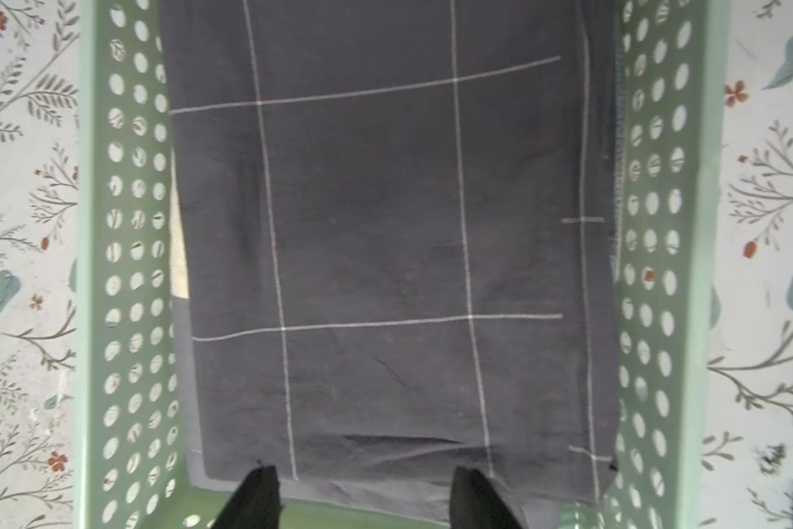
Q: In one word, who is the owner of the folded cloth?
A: Unknown
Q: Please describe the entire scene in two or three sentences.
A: A light green plastic basket with perforated sides stands on a white surface decorated with a floral and leafy pattern. Inside it lies a folded dark grey cloth with thin white lines forming a grid. Two dark gripper fingertips are visible at the bottom edge of the view.
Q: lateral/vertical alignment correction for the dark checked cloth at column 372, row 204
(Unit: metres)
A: 0.001 to the left, 0.018 up
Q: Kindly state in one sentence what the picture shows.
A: The picture shows a folded dark grey cloth with a white grid pattern inside a light green plastic basket, viewed from above.
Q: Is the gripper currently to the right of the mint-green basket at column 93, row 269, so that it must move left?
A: yes
